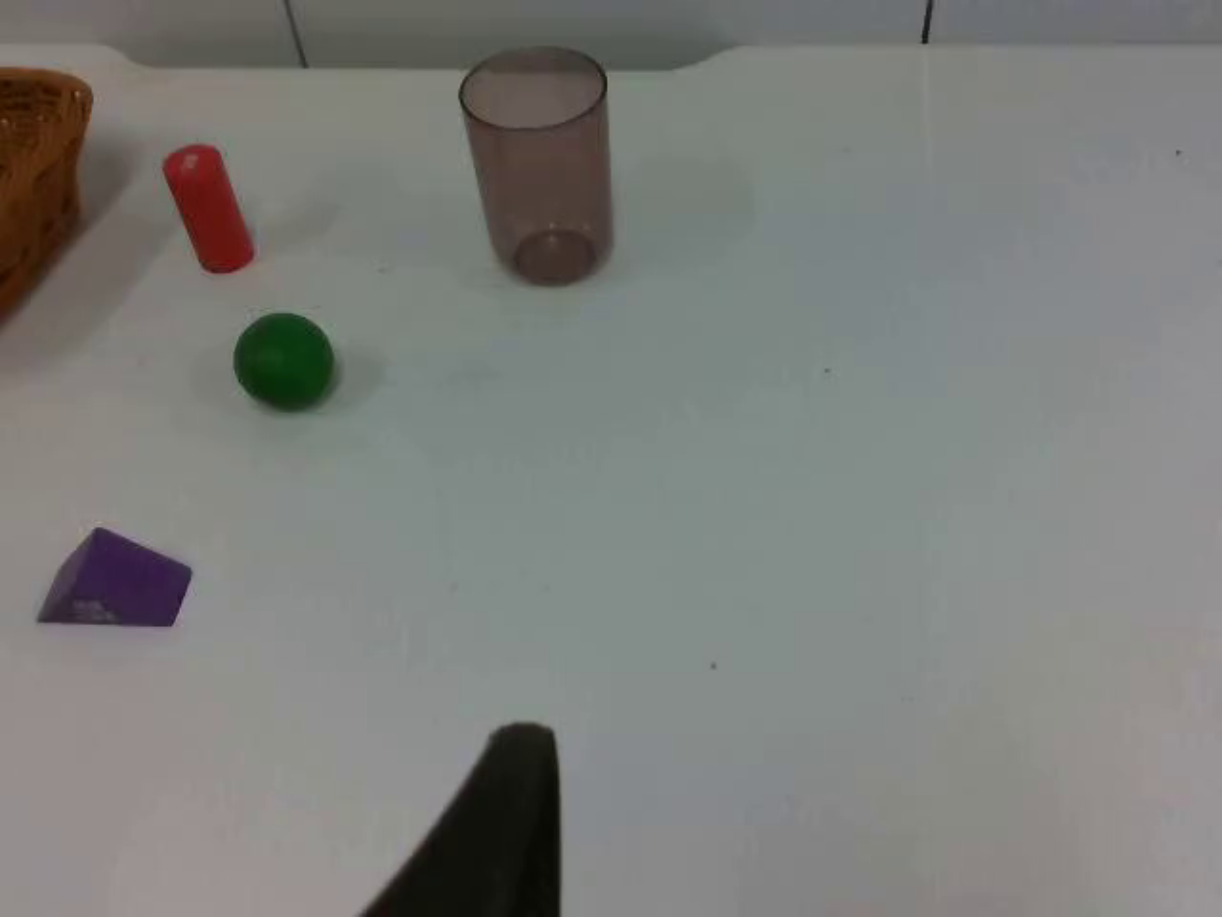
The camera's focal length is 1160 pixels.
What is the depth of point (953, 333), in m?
0.560
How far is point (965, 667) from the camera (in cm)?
43.8
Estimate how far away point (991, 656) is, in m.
0.441
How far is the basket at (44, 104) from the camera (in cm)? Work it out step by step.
Real size ≈ 10.7 cm
Opposite edges: (45, 71), (45, 266)
Apparent size = 266 - 71 = 195 px
Depth = focal length · real size / apparent size = 1160 · 10.7 / 195 = 63.7 cm
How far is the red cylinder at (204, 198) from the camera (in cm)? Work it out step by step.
Real size ≈ 6.7 cm
Opposite edges: (186, 148), (231, 270)
Apparent size = √((231 - 186)² + (270 - 148)²) = 130 px
Depth = focal length · real size / apparent size = 1160 · 6.7 / 130 = 59.8 cm
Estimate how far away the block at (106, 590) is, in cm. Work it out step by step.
Real size ≈ 5.4 cm
Opposite edges: (59, 569), (172, 620)
Apparent size = √((172 - 59)² + (620 - 569)²) = 124 px
Depth = focal length · real size / apparent size = 1160 · 5.4 / 124 = 50.5 cm
